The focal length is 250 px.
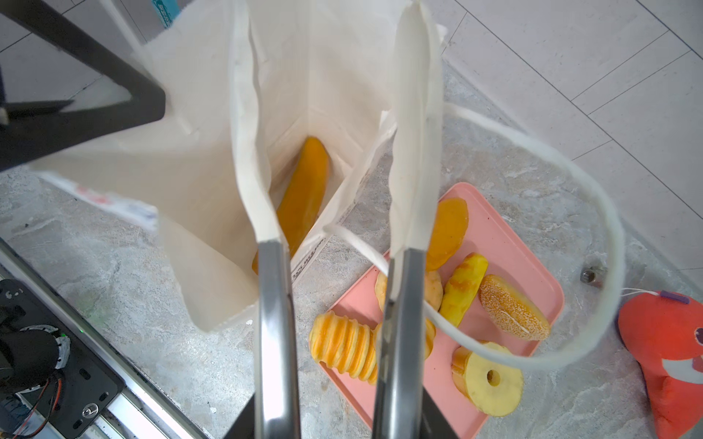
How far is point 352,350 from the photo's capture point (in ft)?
1.06

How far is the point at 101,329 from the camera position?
329 mm

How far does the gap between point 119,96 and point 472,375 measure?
1.436 ft

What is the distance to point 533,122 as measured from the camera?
49.4 centimetres

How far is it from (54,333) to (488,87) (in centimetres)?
79.4

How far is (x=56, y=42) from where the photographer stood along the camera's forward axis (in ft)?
0.32

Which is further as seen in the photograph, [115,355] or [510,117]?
[510,117]

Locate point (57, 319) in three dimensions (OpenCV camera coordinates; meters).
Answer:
(-0.364, 0.098, 0.318)

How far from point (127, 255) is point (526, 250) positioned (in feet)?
2.08

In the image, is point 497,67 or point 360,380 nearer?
point 360,380

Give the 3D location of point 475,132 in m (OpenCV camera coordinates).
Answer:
(0.266, -0.191, 0.479)

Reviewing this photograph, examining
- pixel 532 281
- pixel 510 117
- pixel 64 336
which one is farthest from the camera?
pixel 510 117

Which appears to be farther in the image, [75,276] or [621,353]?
[621,353]

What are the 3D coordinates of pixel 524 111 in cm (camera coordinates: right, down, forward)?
(37.0, -23.4, 49.0)

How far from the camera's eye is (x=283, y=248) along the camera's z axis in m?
0.07

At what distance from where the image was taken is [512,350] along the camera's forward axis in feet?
1.32

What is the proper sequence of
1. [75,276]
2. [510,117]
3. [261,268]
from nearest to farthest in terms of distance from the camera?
[261,268], [75,276], [510,117]

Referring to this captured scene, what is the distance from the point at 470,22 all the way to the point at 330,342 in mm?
568

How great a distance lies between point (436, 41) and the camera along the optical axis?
0.269 ft

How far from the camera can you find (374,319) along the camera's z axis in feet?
1.24

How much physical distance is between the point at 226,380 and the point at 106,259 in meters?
0.23

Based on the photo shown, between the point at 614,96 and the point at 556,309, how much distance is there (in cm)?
33.4

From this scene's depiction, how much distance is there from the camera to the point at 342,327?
33.3 centimetres
